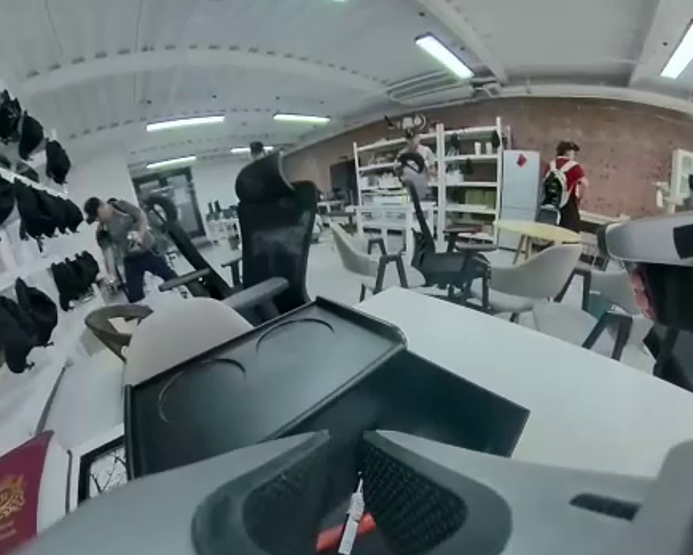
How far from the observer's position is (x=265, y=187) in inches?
35.61

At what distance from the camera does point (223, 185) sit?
5215mm

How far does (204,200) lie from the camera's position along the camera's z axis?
16.269 feet

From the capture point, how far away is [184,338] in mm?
447

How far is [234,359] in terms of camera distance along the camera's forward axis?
0.208 metres

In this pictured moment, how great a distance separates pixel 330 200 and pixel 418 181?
428.0 cm

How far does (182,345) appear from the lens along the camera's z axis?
0.437 metres

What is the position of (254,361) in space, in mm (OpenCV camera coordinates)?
(-87, 77, 205)

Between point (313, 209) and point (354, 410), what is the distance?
78.6cm

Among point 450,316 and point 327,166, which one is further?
point 327,166

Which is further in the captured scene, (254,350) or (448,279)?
(448,279)

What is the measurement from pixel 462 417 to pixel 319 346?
5.71 inches

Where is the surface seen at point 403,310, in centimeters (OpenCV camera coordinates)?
(10.2, 5.6, 41.5)

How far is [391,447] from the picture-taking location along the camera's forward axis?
78 mm

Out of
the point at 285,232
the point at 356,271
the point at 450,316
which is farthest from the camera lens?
the point at 356,271

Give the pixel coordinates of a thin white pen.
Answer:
(352, 515)

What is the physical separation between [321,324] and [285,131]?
6.290 metres

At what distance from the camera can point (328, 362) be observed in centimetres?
19.7
